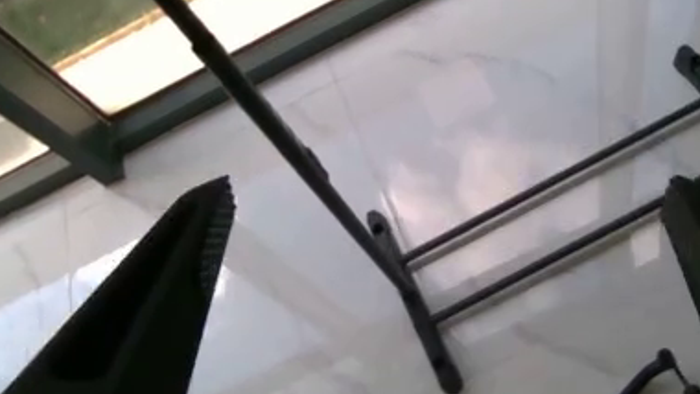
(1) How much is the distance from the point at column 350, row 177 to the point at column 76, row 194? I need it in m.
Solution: Roughly 0.73m.
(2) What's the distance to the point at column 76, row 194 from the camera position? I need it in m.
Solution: Roughly 1.56m.
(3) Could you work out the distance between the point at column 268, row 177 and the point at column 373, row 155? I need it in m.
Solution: Roughly 0.25m.
